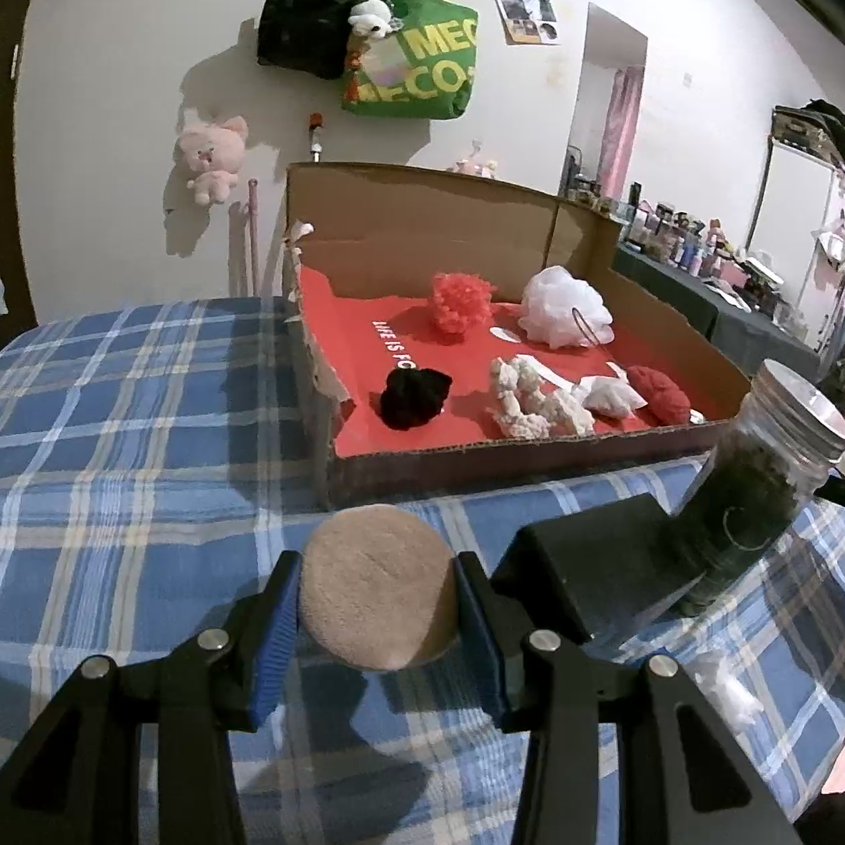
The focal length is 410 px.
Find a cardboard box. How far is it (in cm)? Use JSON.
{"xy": [444, 193], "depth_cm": 33.4}
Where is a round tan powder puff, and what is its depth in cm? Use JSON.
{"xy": [374, 587], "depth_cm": 10.8}
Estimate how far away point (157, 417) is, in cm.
23.3
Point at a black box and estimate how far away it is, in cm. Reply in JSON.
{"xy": [592, 563], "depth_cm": 10.8}
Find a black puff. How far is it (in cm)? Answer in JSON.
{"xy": [414, 398], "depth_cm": 23.1}
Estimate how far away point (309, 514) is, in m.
0.190
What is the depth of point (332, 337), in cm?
27.5
